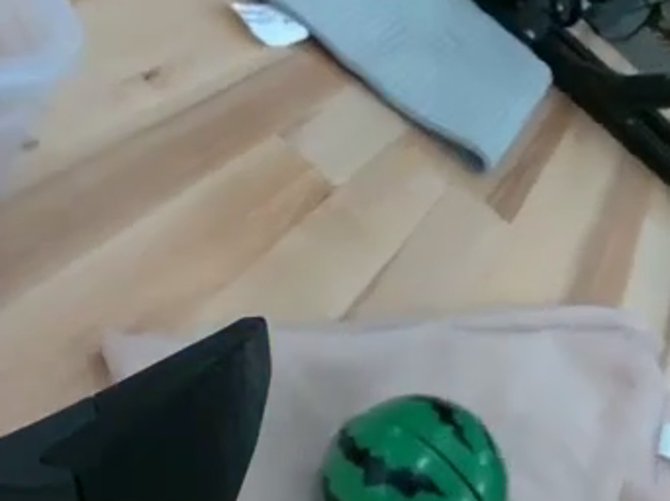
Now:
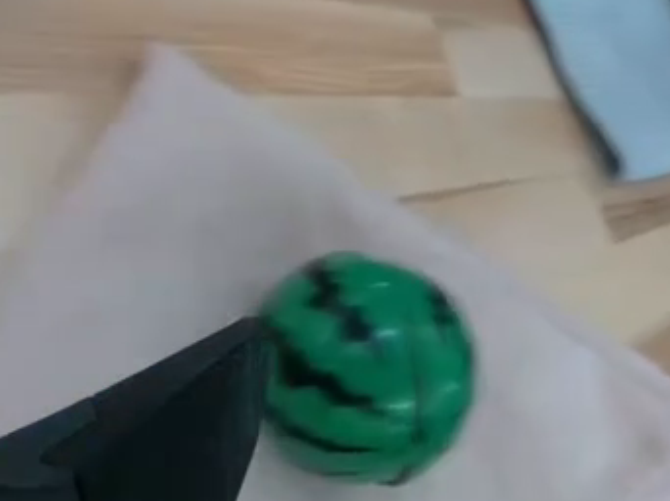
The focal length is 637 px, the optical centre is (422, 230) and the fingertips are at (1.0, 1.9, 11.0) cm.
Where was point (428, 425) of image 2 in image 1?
out of view
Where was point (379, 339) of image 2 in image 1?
[424, 472]
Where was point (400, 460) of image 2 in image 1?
out of view
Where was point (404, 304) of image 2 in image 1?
[419, 433]
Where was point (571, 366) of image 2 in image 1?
[538, 353]
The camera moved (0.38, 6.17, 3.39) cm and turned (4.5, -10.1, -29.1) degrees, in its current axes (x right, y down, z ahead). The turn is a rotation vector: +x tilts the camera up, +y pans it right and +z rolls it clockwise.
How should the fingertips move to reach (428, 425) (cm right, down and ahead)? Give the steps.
Same point in image 1: out of view, so can't triangulate
Depth by eye ≈ 15.1 cm
Right of the camera = (x - centre x) · depth / focal length = (428 - 422) · 15.1 / 637 = 0.1 cm
Down from the camera = (y - centre y) · depth / focal length = (425 - 230) · 15.1 / 637 = 4.6 cm
From the fingertips = (right, down, depth) - fingertips = (0.1, 4.6, 15.1) - (1.0, 1.9, 11.0) = (-0.9, 2.7, 4.1) cm
Between the fingers? no
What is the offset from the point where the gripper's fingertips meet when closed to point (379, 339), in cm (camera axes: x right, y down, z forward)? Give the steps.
Same point in image 1: (424, 472)
Lens distortion: small
Corrected for the turn = (424, 472) rotated by (-4.5, 10.1, 29.1) degrees = (399, 526)
Shift in y = 526 - 339 = 187 px
Pixels from centre = 526 - 230 = 296 px
Depth = (focal length · move down - pixels from centre · move ahead) / shift = (637 · 6.17 - 296 · 3.39) / 187 = (3930.29 - 1003.44) / 187 = 2926.85 / 187 = 15.7 cm
Right of the camera = (x - centre x) · depth / focal length = (379 - 422) · 15.7 / 637 = -1.1 cm
Down from the camera = (y - centre y) · depth / focal length = (339 - 230) · 15.7 / 637 = 2.7 cm
From the fingertips = (right, down, depth) - fingertips = (-1.1, 2.7, 15.7) - (1.0, 1.9, 11.0) = (-2.1, 0.8, 4.7) cm
Between the fingers? no
